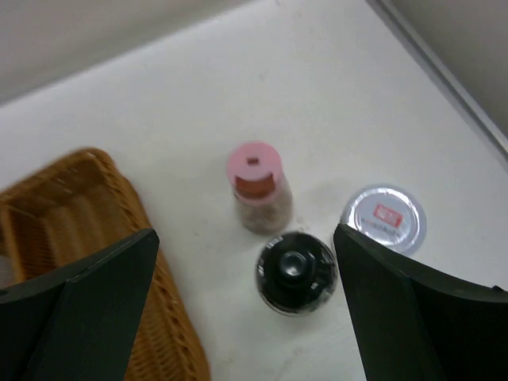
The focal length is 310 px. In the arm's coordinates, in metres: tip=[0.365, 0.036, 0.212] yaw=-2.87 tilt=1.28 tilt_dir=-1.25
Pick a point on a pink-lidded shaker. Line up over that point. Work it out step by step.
Pink-lidded shaker: pixel (263, 198)
Spot straight below the gripper: (265, 262)
Error right in the picture: about -0.003 m
Error up in the picture: about 0.058 m
Picture right, in the arm's axes = (cos(yaw), sin(yaw)) = (cos(-2.87), sin(-2.87)) = (-0.963, -0.268)
Picture up, in the arm's axes = (-sin(yaw), cos(yaw)) = (0.268, -0.963)
Move = error right * picture right + error up * picture up = -0.003 * (-0.963, -0.268) + 0.058 * (0.268, -0.963) = (0.018, -0.055) m
New position = tip + move = (0.365, 0.036) + (0.018, -0.055) = (0.383, -0.019) m
Distance to move = sqrt(0.018^2 + (-0.055)^2) = 0.058 m
Lined up to begin with (within 0.02 m)? 0.058 >= 0.02, so no
